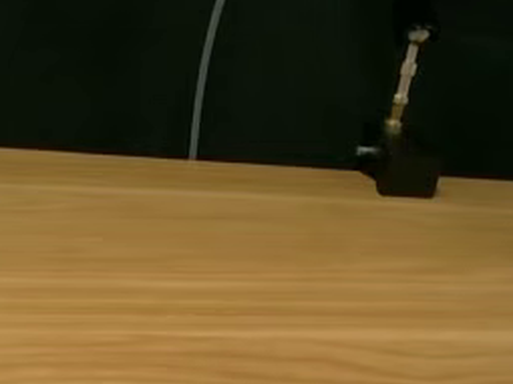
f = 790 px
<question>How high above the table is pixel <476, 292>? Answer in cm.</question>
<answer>Relative to the table, the height of pixel <476, 292> is 0.0 cm.</answer>
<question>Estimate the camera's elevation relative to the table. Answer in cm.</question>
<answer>The lens's height over the table is 22.3 cm.</answer>
